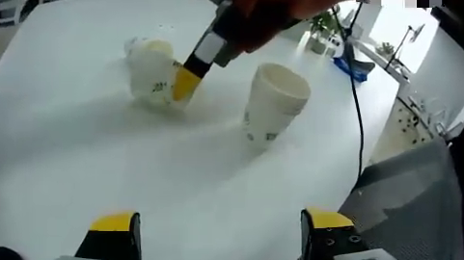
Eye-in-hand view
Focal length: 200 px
Prompt: Width of the cup near (281, 92) please. Report lengths in cm. Just the number.
Response: 6.0

Prompt: How far from the camera would you say the cup near (281, 92) is? Report lengths in cm. Just the number.
Response: 21.1

Prompt: How big is the cup near (281, 92) along its longest side? Report lengths in cm. Just the number.
Response: 11.3

